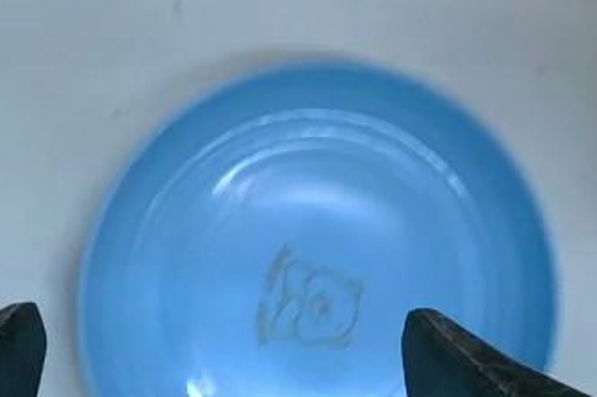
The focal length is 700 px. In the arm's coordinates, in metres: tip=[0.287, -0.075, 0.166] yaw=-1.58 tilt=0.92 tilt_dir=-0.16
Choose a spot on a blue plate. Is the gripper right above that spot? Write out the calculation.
Blue plate: at (312, 301)
Spot straight below the gripper: (170, 292)
Gap right in the image ≈ 0.062 m
Gap up in the image ≈ -0.004 m
Image right, in the arm's axes = (cos(yaw), sin(yaw)) = (cos(-1.58), sin(-1.58)) = (-0.009, -1.000)
Image up, in the arm's axes = (-sin(yaw), cos(yaw)) = (1.000, -0.009)
Move = gap right * image right + gap up * image up = 0.062 * (-0.009, -1.000) + (-0.004) * (1.000, -0.009) = (-0.005, -0.062) m
Target = tip + move = (0.287, -0.075) + (-0.005, -0.062) = (0.282, -0.137) m
Distance to move = sqrt((-0.005)^2 + (-0.062)^2) = 0.062 m
Lined up (within 0.02 m)? 0.062 >= 0.02, so no
